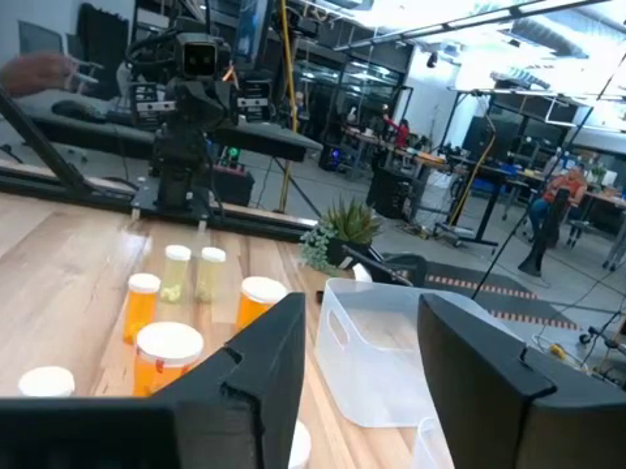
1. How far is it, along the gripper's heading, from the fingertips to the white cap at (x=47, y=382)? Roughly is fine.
10 cm
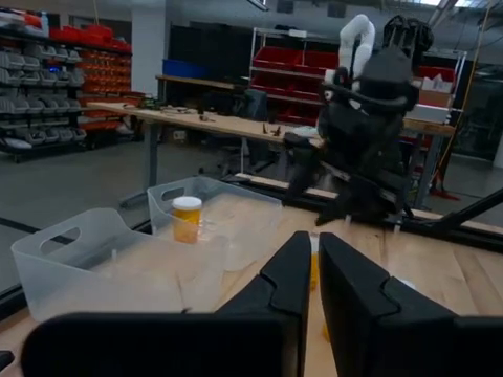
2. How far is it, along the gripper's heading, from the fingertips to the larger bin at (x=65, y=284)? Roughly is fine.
18 cm
